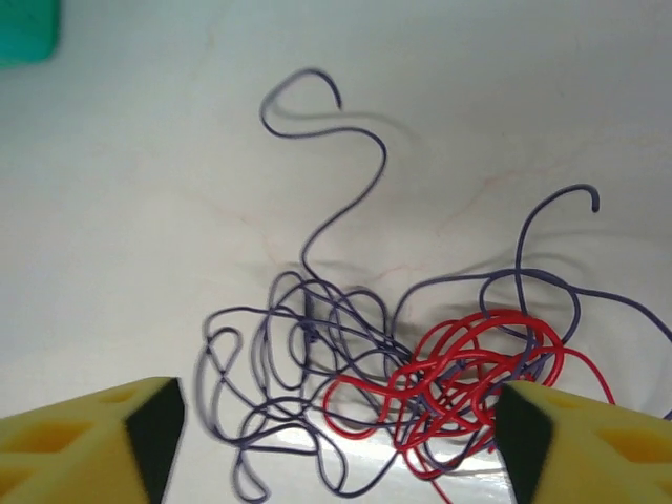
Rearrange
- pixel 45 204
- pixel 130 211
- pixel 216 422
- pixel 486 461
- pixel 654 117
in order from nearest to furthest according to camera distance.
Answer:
pixel 654 117 → pixel 486 461 → pixel 216 422 → pixel 130 211 → pixel 45 204

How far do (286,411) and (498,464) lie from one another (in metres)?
0.099

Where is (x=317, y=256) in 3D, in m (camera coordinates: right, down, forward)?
(-0.008, 0.002, 0.197)

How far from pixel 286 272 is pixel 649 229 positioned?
149mm

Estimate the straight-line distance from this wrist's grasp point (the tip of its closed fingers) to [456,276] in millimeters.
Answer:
95

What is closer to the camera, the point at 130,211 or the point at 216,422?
the point at 216,422

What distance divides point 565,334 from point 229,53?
0.206 metres

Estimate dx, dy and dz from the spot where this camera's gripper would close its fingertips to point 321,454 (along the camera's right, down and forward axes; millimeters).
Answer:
(-7, 63, 103)

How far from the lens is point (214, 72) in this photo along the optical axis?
0.720 feet

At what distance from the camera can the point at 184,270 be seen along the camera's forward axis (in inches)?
9.02

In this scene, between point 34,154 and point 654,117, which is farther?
point 34,154

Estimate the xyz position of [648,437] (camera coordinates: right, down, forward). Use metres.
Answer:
(0.053, 0.032, 0.070)

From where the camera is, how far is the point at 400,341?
0.181 m

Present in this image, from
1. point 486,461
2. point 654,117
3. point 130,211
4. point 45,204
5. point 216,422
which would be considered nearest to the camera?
point 654,117

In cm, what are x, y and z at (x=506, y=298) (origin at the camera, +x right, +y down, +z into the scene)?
(6.9, 1.9, 16.4)

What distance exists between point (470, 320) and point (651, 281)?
6.4 cm

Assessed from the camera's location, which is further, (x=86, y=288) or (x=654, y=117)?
(x=86, y=288)

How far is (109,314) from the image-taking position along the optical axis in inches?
9.95

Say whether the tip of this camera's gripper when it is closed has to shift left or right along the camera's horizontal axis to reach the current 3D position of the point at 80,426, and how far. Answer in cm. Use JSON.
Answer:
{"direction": "left", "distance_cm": 4.5}

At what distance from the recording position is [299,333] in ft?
0.660

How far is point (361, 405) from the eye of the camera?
18.9 cm

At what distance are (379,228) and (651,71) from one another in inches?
4.47

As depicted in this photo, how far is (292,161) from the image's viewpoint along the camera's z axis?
0.202 meters

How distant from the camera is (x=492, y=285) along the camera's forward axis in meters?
0.166

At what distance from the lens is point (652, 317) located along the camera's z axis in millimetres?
145

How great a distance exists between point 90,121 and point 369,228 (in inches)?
7.75

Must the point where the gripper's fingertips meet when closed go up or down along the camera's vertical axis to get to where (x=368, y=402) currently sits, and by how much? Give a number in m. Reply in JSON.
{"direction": "down", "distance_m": 0.034}
